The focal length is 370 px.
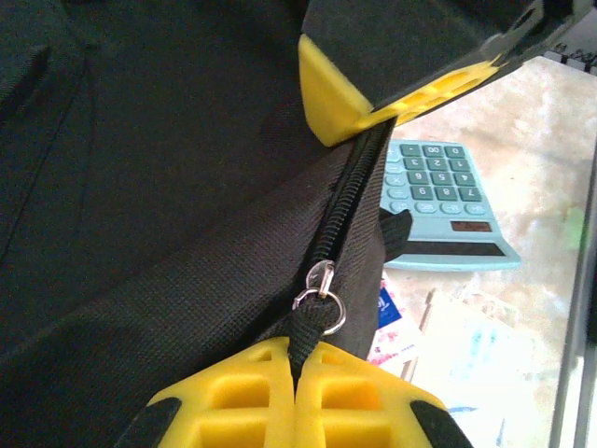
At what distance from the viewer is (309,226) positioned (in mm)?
105

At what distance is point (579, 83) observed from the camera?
422mm

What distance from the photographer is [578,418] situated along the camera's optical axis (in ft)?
0.859

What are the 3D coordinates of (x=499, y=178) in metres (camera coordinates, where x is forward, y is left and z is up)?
(0.354, -0.202, 0.047)

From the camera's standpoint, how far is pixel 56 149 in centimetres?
24.7

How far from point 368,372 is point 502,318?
0.889ft

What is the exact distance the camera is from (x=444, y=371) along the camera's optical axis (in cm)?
27.2

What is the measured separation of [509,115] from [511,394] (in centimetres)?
28.4

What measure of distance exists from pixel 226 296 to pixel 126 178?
0.561 ft

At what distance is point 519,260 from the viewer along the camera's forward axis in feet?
0.881

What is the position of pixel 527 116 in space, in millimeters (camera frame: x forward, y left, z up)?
(393, -255, 120)

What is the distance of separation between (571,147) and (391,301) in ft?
0.927

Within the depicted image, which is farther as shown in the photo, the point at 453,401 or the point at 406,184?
the point at 406,184

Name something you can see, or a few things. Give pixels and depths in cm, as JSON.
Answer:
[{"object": "metal slider", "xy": [322, 278], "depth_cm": 9.5}, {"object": "student bag", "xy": [168, 187], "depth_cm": 22.8}]

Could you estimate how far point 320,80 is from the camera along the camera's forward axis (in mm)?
120

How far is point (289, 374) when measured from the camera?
7.3 cm

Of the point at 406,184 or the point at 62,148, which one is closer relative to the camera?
the point at 62,148

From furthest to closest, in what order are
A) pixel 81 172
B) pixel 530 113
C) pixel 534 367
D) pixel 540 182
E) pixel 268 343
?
1. pixel 530 113
2. pixel 540 182
3. pixel 534 367
4. pixel 81 172
5. pixel 268 343
